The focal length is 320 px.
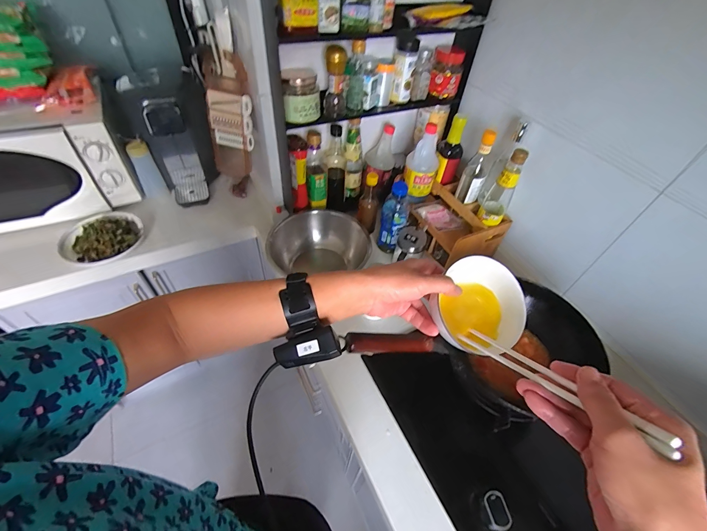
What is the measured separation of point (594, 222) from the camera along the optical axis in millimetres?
786

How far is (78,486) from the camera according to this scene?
0.207 meters

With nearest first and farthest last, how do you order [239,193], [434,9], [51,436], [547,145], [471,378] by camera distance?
[51,436] → [471,378] → [434,9] → [547,145] → [239,193]

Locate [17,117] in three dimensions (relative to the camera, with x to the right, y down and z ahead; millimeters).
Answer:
(-804, -355, 763)

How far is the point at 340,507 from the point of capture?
1165mm

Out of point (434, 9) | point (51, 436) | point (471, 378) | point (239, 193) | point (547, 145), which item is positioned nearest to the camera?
point (51, 436)

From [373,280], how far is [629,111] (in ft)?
2.478

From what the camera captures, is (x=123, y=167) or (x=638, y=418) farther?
(x=123, y=167)

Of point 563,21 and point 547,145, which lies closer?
point 563,21

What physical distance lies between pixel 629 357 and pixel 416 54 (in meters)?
0.850

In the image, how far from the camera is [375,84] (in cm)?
75.8

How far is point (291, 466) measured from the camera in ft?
4.240

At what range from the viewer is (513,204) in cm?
90.8

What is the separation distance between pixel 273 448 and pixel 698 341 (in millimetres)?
1382

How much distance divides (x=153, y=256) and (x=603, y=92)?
1172 mm

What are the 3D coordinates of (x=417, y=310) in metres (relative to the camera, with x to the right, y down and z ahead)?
(0.086, 0.060, 0.430)

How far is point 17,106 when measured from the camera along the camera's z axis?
767mm

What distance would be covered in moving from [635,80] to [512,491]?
91.4 centimetres

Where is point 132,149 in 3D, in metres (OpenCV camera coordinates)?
(-0.602, -0.316, 0.868)

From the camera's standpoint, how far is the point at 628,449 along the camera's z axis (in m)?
0.207

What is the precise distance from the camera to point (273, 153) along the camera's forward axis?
83.0 centimetres

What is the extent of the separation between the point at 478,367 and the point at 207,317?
1.694 feet
